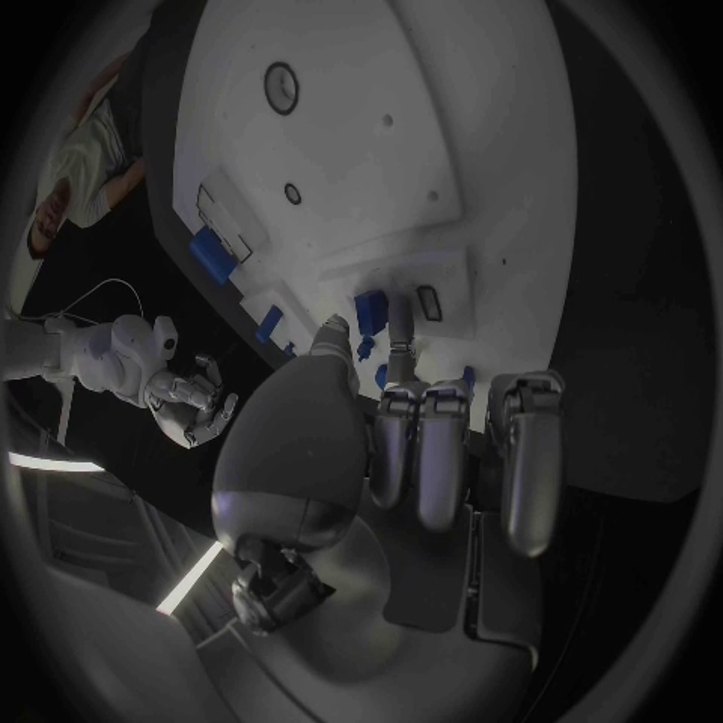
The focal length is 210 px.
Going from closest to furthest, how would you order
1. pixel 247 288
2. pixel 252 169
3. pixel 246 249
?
pixel 252 169 < pixel 246 249 < pixel 247 288

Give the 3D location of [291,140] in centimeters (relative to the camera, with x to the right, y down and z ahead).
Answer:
(-3.6, -8.6, 7.4)

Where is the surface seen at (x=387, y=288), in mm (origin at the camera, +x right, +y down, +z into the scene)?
(14, -36, 122)

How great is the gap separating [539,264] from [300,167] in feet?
0.394

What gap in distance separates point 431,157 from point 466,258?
0.040 m

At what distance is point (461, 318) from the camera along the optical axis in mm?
107

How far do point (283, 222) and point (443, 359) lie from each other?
14.7 cm

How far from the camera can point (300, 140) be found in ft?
0.237

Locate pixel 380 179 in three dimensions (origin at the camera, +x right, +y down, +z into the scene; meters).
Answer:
(0.006, -0.062, 0.074)

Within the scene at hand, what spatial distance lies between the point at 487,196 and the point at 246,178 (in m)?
0.149

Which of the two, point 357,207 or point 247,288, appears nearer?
point 357,207

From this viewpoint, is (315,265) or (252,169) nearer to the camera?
(252,169)

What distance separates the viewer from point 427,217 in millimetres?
77

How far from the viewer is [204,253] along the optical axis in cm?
17.0

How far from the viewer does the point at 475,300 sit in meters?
0.102

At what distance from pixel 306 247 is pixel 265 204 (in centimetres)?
4.3

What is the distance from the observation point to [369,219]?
91mm

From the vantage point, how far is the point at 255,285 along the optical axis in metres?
0.228

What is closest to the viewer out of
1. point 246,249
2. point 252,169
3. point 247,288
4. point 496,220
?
point 496,220

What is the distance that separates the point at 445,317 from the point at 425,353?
5.2 centimetres

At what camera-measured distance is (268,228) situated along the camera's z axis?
0.139 metres

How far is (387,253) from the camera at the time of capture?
0.361 feet

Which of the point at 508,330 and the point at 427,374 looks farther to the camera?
the point at 427,374
